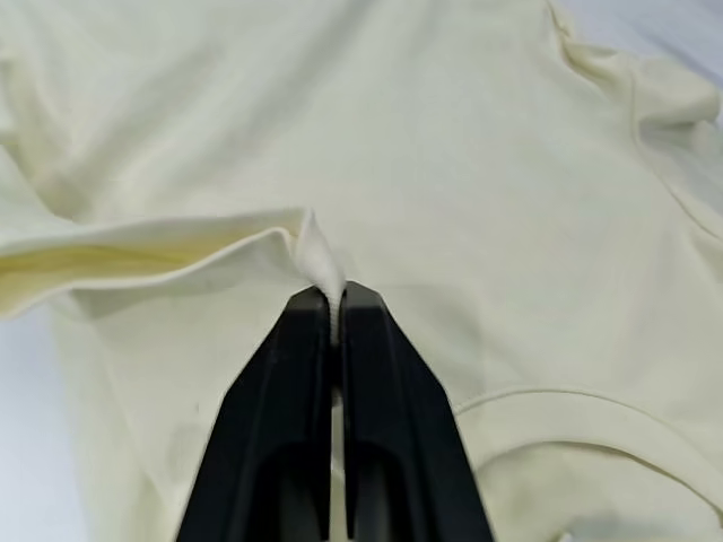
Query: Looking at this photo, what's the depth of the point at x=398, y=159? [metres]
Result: 0.168 m
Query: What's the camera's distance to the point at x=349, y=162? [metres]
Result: 0.164 m
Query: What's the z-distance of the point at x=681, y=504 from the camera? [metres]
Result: 0.116 m
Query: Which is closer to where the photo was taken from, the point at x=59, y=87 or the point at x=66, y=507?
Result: the point at x=66, y=507
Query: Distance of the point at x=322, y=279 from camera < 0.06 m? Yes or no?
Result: no
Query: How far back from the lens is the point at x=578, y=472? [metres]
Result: 0.117 m
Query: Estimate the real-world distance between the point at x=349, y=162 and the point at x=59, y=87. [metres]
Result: 0.141 m
